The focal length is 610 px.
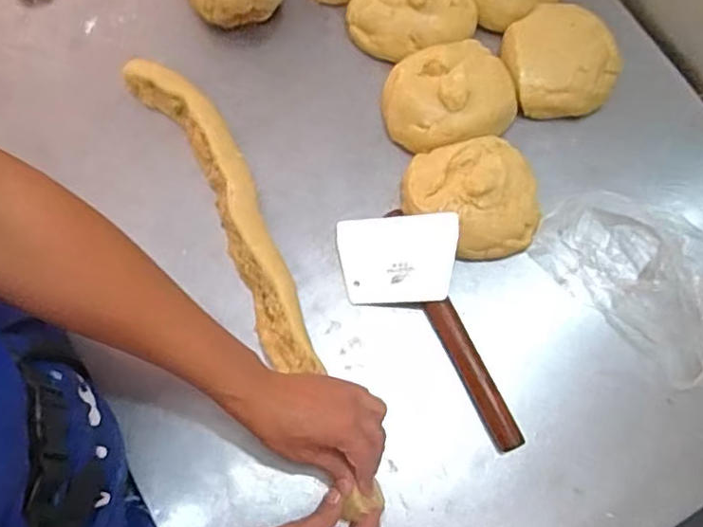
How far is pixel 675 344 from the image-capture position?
2.061 feet

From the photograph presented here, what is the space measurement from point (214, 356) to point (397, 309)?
0.747ft

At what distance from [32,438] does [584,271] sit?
545 mm

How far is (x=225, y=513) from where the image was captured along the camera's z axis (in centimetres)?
58.1

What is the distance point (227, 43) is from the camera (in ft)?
2.544

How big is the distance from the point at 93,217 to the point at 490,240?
398mm

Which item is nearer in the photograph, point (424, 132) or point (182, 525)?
point (182, 525)

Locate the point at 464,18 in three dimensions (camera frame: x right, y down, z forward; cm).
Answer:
(13.4, -28.9, 73.1)

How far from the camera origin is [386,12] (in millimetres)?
720

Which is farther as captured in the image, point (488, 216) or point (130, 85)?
point (130, 85)

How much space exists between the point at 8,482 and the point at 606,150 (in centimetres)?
68.8

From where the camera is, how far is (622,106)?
749 mm

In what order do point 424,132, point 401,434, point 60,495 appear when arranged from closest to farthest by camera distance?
1. point 60,495
2. point 401,434
3. point 424,132

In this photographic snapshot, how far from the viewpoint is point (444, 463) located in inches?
23.61

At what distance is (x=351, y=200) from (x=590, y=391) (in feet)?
1.097

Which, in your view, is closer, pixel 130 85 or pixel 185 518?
pixel 185 518

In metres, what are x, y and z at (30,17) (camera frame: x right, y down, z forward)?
(-0.388, -0.296, 0.754)

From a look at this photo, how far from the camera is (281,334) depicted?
61.4cm

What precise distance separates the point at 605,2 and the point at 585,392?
1.619 ft

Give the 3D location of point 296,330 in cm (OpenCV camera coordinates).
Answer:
(-5.6, 6.9, 61.2)

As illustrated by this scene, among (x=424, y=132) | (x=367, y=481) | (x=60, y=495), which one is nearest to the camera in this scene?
(x=60, y=495)

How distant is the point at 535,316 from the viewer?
2.167 ft

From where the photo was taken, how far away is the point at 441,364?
62.7 cm
